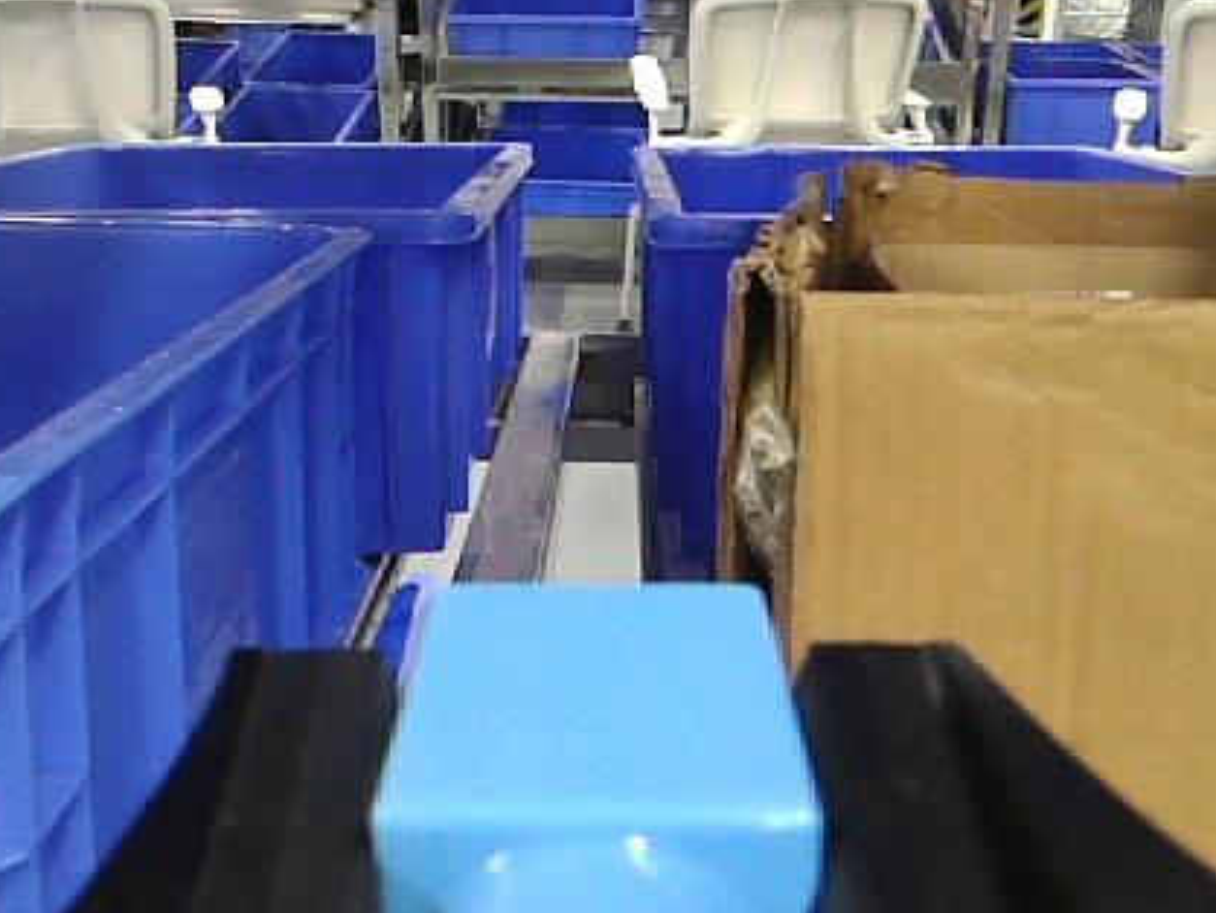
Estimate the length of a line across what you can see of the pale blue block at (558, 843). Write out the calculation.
True size ~ 2.7 cm
Opposite edges: (373, 843), (818, 843)
Size in pixels = 818 - 373 = 445 px
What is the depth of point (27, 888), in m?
0.292
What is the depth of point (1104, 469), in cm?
32.8
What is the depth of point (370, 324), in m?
0.634
